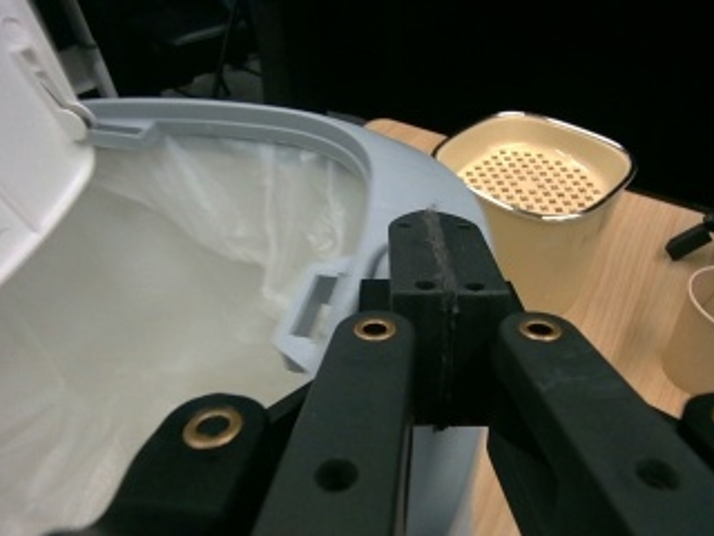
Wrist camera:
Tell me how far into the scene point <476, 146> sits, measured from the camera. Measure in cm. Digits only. 42.5
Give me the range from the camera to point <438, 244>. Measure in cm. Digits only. 10.1
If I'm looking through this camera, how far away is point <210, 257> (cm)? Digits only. 23.2
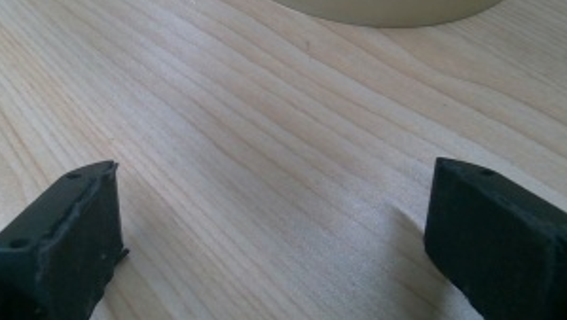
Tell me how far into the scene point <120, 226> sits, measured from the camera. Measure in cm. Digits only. 9.4
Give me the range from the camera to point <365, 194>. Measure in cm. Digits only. 11.3
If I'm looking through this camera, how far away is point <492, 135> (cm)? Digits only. 12.6
